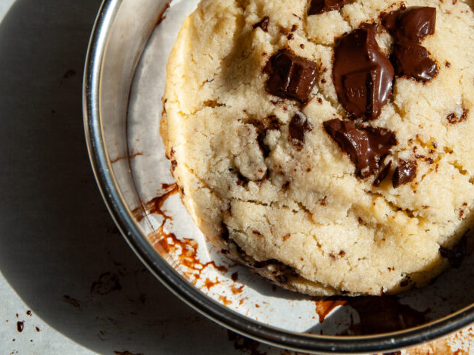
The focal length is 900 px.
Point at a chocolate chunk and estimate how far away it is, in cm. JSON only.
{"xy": [362, 73], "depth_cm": 22.1}
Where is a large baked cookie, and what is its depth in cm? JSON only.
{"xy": [344, 113], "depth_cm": 22.4}
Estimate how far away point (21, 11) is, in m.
0.262
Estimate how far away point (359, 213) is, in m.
0.227
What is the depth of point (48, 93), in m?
0.258
